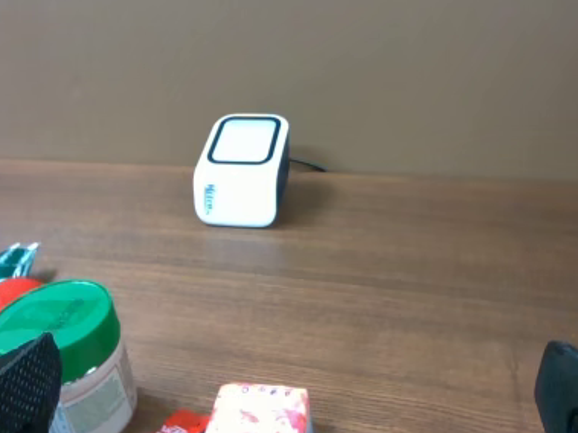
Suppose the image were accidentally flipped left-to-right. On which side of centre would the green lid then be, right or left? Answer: right
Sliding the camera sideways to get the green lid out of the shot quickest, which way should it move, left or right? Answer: right
